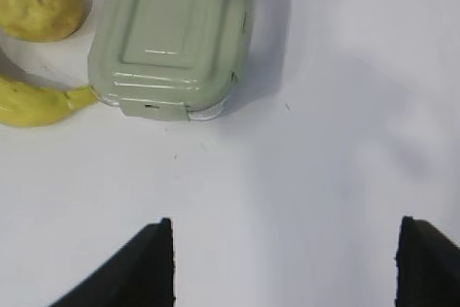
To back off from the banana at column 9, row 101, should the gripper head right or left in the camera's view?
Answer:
Right.
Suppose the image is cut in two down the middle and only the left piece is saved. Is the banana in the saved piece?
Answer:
Yes.
